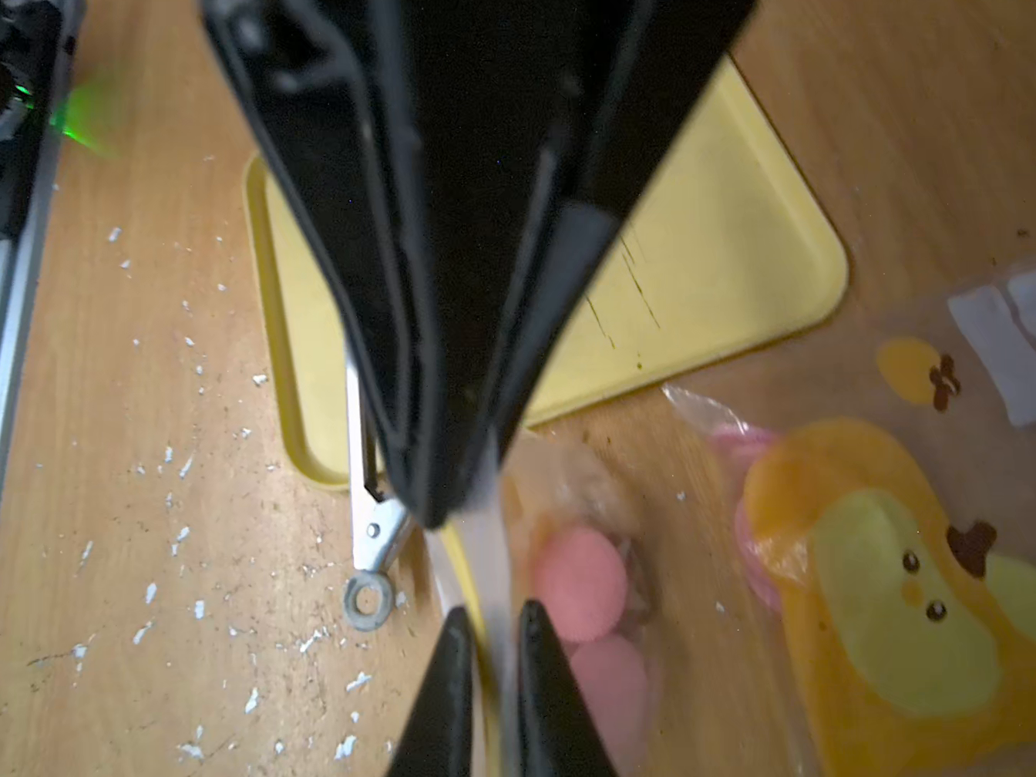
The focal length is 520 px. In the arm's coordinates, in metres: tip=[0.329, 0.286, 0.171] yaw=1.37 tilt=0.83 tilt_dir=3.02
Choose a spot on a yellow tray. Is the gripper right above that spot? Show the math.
Yellow tray: at (722, 271)
Spot straight below the gripper: (485, 631)
Offset right in the picture ≈ 0.115 m
Offset up in the picture ≈ 0.144 m
Picture right, in the arm's axes = (cos(yaw), sin(yaw)) = (cos(1.37), sin(1.37)) = (0.199, 0.980)
Picture up, in the arm's axes = (-sin(yaw), cos(yaw)) = (-0.980, 0.199)
Move = offset right · picture right + offset up · picture up = 0.115 · (0.199, 0.980) + 0.144 · (-0.980, 0.199) = (-0.118, 0.141) m
Target = tip + move = (0.329, 0.286) + (-0.118, 0.141) = (0.211, 0.427) m
Length of the move = √((-0.118)² + 0.141²) = 0.184 m
Lined up (within 0.02 m)? 0.184 ≥ 0.02, so no
